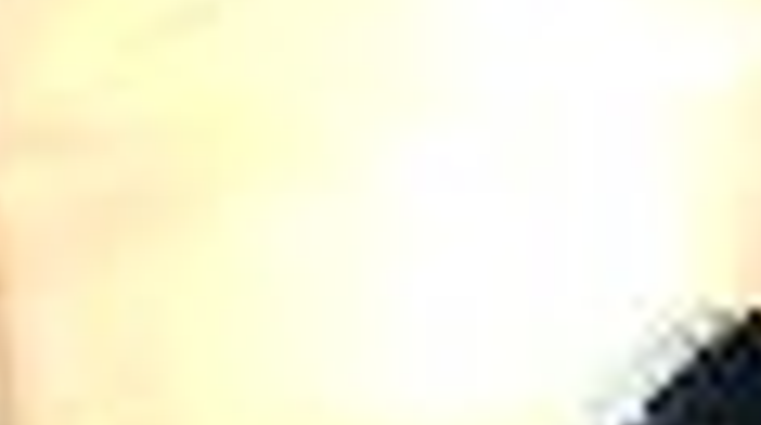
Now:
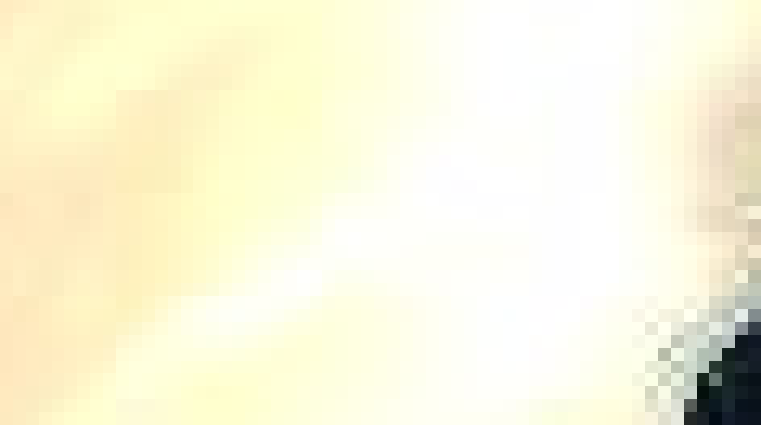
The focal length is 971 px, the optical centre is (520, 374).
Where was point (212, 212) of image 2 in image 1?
[516, 38]
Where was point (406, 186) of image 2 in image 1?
[715, 36]
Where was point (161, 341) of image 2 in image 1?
[430, 140]
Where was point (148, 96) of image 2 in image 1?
out of view
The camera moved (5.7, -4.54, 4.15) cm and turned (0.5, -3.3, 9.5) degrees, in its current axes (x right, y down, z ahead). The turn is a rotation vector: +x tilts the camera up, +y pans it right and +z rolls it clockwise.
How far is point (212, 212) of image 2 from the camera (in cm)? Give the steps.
Match in image 1: (516, 38)
Lens distortion: too large to triangulate
Depth ≈ 17.8 cm
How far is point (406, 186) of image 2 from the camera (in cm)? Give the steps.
Match in image 1: (715, 36)
Lens distortion: too large to triangulate
Depth ≈ 14.9 cm
